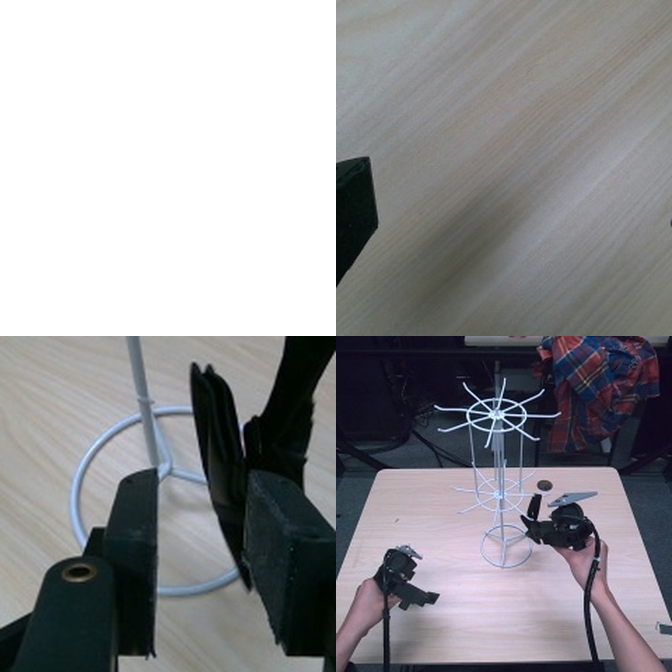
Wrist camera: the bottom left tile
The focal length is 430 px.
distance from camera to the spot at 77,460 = 29.9cm.
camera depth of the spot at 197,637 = 23.9cm.
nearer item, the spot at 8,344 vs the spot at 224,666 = The spot at 224,666.
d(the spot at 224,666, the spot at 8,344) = 30.9cm.
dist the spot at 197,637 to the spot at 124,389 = 19.0cm.
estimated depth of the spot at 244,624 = 24.0cm.
